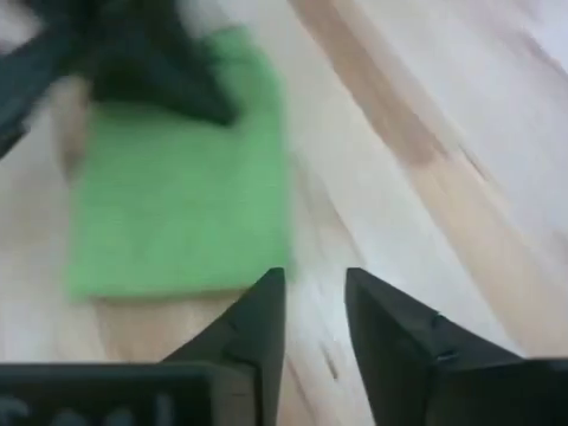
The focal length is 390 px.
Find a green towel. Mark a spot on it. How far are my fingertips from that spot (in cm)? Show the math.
Where the fingertips would meet: at (315, 280), depth: about 10.9 cm
Green towel: at (178, 232), depth: about 20.1 cm
Ahead = object depth - fingertip depth = 20.1 - 10.9 = 9.2 cm
Right of the fingertips: about -6.3 cm
Down from the fingertips: about -0.9 cm
Total distance = sqrt(ahead^2 + right^2 + down^2) = sqrt(9.2^2 + (-6.3)^2 + (-0.9)^2) = 11.2 cm
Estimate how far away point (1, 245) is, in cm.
20.1
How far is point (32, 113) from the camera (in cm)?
15.4
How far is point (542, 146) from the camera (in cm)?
21.9
